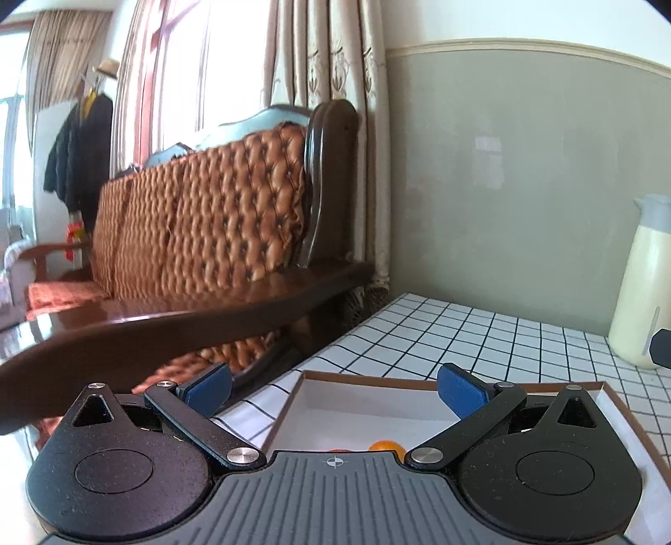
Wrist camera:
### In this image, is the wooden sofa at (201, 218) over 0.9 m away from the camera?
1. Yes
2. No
2

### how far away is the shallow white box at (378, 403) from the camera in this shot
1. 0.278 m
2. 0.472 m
1

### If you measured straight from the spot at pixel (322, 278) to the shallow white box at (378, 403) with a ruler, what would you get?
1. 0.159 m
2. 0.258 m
2

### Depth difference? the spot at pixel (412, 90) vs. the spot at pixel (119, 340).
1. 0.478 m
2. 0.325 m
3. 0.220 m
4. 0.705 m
2

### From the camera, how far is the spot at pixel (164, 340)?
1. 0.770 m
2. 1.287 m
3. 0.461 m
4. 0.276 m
4

